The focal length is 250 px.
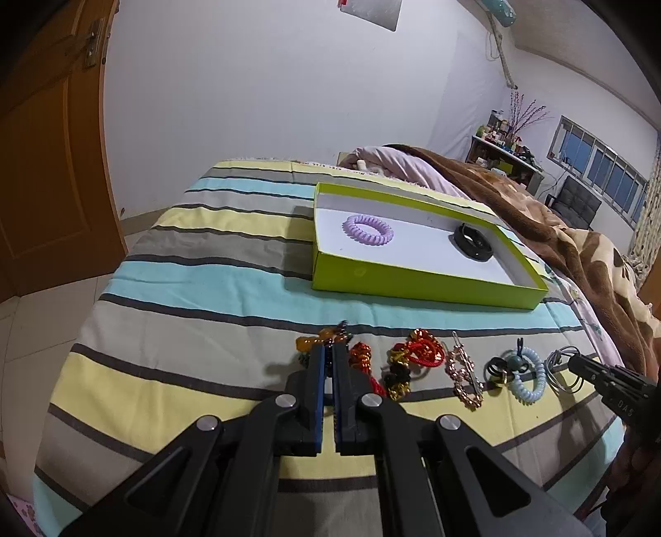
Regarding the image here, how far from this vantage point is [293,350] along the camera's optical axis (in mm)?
156

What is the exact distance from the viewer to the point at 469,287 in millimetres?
200

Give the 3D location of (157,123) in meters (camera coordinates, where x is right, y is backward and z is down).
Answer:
(-0.741, -0.763, -0.707)

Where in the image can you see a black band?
(474, 244)

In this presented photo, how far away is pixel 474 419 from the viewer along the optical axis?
13.4 cm

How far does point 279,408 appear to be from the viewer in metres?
0.068

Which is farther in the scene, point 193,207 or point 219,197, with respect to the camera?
point 219,197

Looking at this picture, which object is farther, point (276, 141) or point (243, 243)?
point (276, 141)

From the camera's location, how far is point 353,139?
4.416ft

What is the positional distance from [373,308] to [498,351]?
0.124 meters

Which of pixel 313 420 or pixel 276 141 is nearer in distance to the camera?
pixel 313 420

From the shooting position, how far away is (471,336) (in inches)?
7.49

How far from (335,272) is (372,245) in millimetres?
87

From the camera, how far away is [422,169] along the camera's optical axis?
0.620m

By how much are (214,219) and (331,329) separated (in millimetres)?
174

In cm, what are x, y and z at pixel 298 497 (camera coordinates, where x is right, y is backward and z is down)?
(-1.3, -9.0, 10.3)

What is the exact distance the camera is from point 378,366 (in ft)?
0.518

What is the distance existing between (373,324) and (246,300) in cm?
9.4

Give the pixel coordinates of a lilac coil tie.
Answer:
(368,228)

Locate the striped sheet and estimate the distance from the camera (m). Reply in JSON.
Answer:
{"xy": [198, 289], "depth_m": 0.174}
